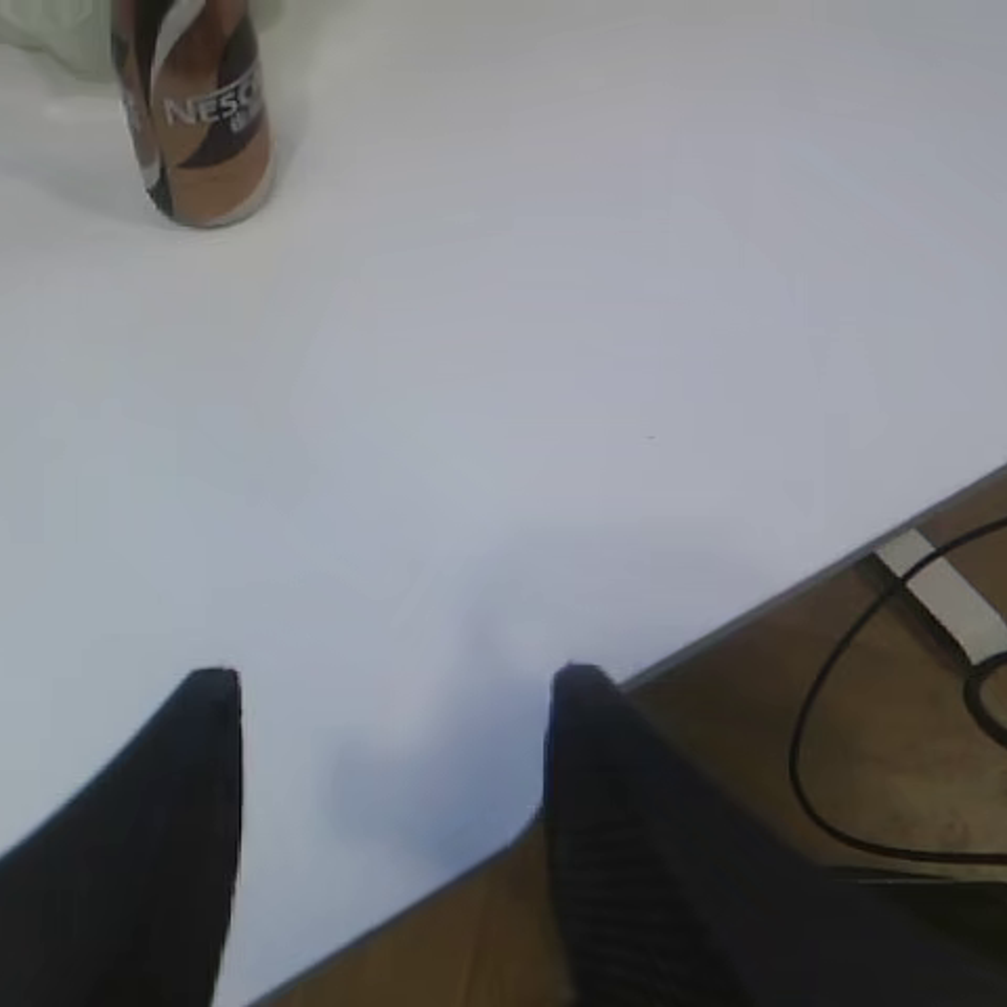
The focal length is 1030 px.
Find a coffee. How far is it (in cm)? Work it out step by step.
Position in the image: (198, 116)
Opposite edges: (130, 120), (262, 99)
Size in pixels = sqrt((262 - 130)**2 + (120 - 99)**2) = 134 px
Actual size ~ 5.4 cm
Depth = focal length * actual size / size in pixels = 1030 * 5.4 / 134 = 41.5 cm
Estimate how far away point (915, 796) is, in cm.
105.1
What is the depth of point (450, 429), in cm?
39.9
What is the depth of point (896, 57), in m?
0.509
